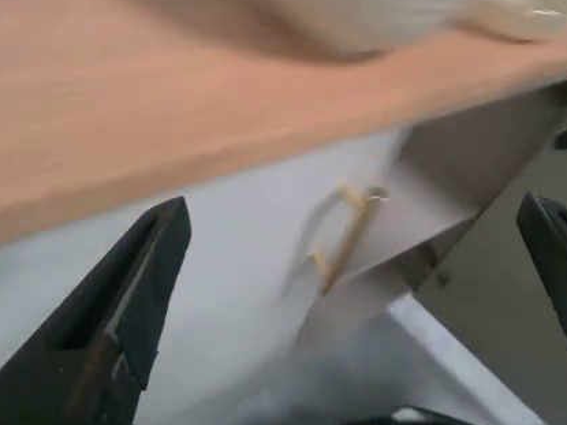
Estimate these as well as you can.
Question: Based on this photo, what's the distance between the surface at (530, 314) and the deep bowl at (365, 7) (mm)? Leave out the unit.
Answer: 704

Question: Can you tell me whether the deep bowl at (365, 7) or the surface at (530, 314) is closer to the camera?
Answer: deep bowl at (365, 7)

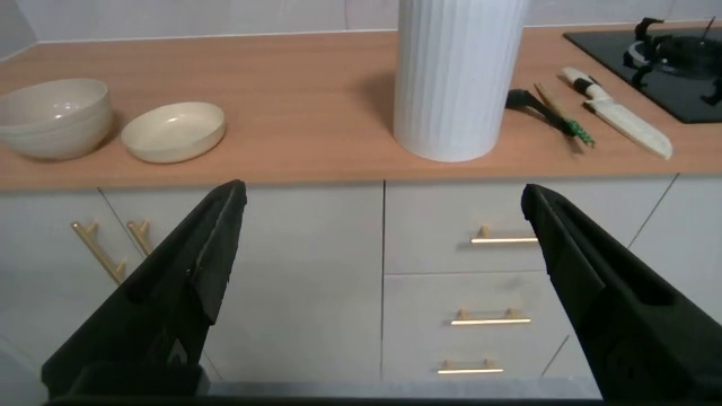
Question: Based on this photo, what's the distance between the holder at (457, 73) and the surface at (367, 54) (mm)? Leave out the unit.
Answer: 378

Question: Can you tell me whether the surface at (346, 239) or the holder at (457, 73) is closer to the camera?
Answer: holder at (457, 73)

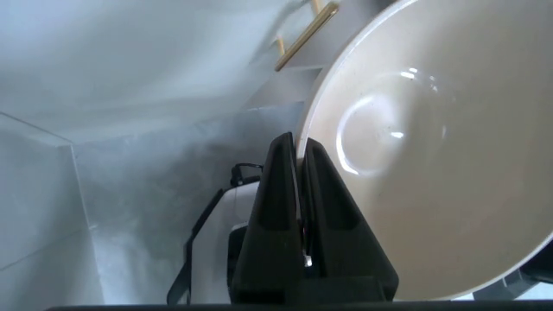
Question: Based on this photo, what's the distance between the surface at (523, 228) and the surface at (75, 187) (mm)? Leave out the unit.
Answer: 836

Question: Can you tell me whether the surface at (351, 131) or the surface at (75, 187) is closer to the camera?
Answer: surface at (351, 131)

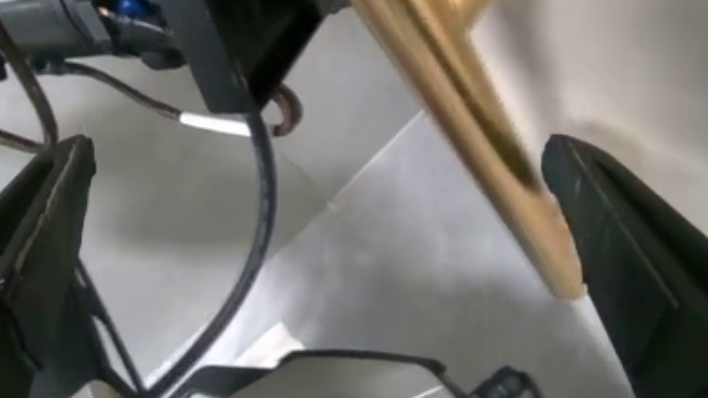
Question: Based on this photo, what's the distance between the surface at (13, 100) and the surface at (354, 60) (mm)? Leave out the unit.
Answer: 405

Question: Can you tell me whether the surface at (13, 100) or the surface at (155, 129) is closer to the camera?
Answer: surface at (13, 100)

